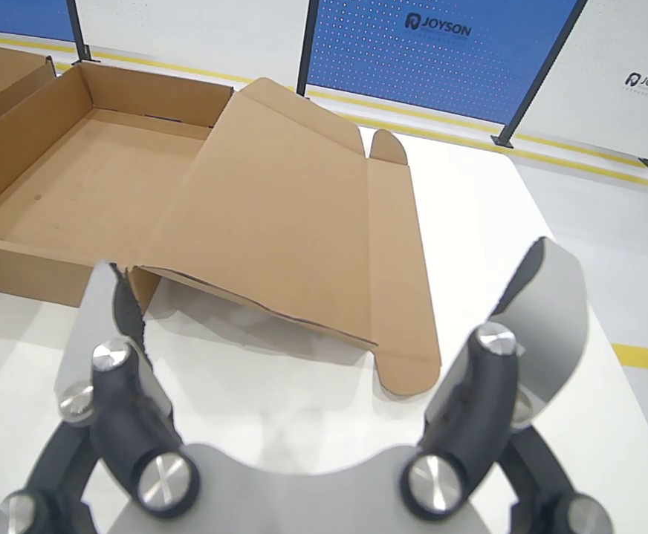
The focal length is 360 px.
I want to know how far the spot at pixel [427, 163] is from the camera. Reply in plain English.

Roughly 54.2 cm.

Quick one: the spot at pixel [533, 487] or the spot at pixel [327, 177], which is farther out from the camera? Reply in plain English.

It would be the spot at pixel [327, 177].

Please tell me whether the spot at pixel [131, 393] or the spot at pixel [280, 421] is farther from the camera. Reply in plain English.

the spot at pixel [280, 421]

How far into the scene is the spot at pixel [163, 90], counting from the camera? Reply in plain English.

I'd estimate 45.5 cm.

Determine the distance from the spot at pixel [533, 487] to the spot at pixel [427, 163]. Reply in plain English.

Roughly 52.4 cm.

